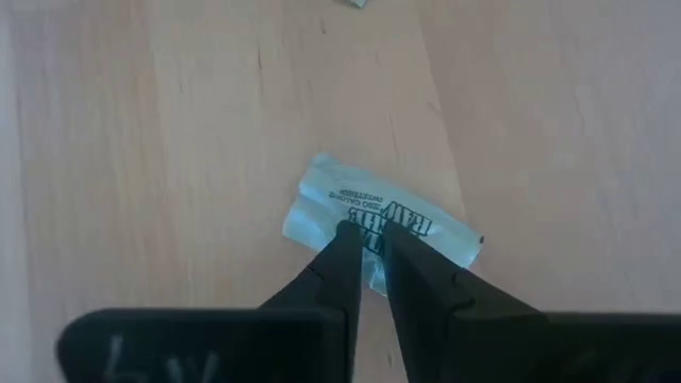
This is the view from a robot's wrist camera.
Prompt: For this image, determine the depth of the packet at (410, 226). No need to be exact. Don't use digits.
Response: Four inches.

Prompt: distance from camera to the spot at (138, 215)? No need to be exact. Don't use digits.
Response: Four inches.

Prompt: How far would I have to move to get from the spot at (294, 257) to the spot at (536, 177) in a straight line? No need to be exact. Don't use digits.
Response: Three inches.

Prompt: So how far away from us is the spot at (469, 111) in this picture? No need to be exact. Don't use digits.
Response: Four inches.

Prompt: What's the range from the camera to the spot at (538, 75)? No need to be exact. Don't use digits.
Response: Five inches.

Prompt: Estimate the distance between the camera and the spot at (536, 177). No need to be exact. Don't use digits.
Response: Four inches.

